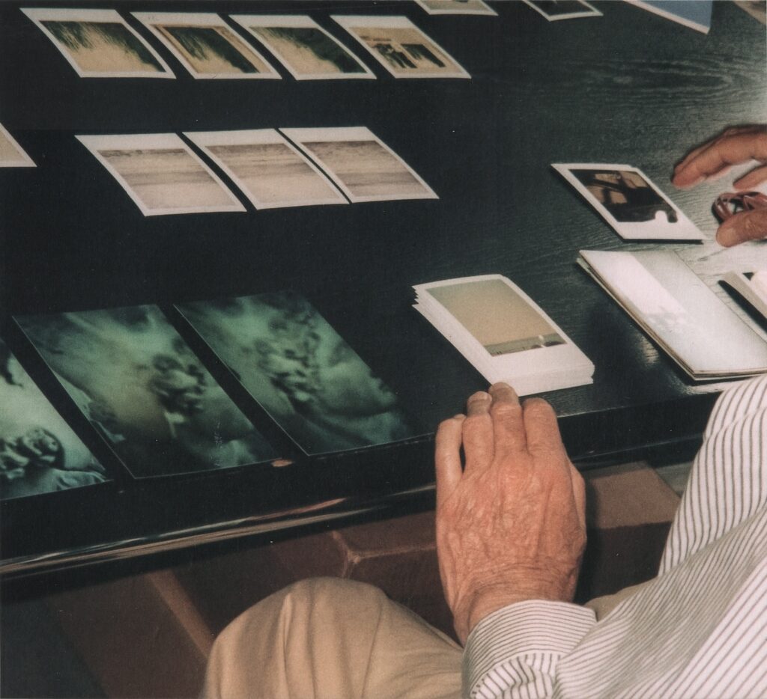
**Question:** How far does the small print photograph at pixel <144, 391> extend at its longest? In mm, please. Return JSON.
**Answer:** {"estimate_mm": 158}

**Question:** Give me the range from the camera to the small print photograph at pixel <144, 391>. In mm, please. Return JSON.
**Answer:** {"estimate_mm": 880}

